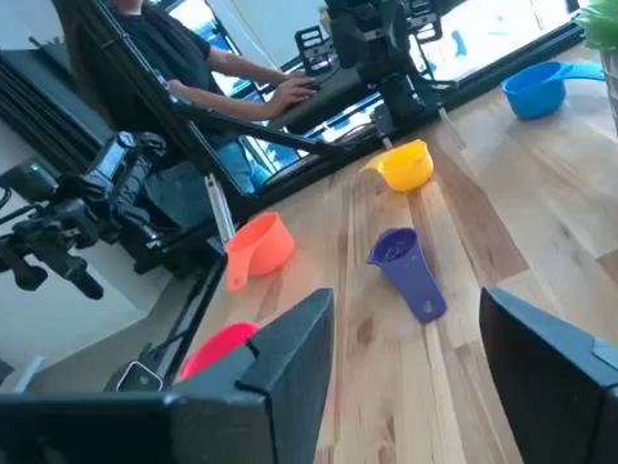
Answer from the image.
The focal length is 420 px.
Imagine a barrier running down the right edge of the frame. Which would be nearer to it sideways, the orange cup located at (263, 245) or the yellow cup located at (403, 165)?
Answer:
the yellow cup
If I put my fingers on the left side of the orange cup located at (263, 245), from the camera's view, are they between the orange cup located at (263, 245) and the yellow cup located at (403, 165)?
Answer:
no
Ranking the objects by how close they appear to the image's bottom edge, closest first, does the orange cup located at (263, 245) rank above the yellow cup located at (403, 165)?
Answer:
yes
